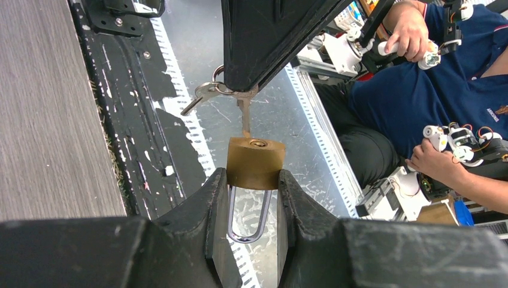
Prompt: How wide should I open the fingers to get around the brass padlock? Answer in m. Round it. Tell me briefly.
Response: About 0.03 meters, judging by the image.

